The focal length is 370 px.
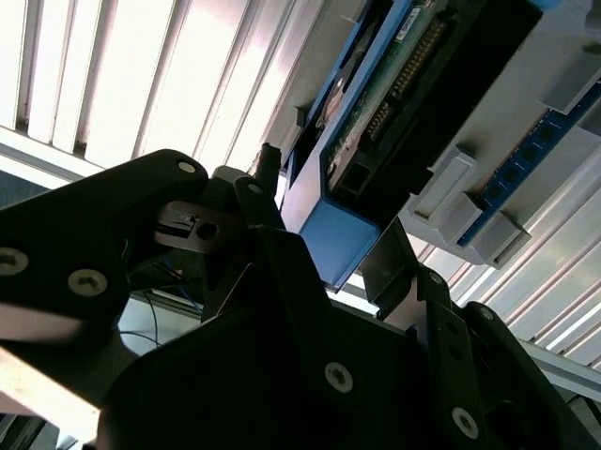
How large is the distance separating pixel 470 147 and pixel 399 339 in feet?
0.684

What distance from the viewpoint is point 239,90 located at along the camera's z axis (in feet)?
0.807

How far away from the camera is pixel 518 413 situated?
0.285 feet

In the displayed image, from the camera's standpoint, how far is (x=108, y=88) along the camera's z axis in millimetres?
246

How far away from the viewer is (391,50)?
0.401 ft

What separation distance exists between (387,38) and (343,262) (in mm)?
76

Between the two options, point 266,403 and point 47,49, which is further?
point 47,49

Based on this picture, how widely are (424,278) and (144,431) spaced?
9.1 cm

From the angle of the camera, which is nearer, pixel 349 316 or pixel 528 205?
pixel 349 316

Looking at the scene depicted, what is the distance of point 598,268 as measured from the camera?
1.040 feet

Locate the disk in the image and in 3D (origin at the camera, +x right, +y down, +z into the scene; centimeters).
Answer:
(343, 240), at (1.4, 0.6, 11.7)

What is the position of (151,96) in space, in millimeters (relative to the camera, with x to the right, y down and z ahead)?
(-99, -85, 249)

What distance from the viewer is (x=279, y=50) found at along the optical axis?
23.3 centimetres

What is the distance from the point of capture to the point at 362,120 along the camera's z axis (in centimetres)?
11.5

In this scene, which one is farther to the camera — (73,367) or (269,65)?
(269,65)

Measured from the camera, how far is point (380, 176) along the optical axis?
0.110 metres

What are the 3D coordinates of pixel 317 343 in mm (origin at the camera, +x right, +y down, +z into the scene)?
(3, 22, 67)

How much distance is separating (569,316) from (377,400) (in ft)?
1.218
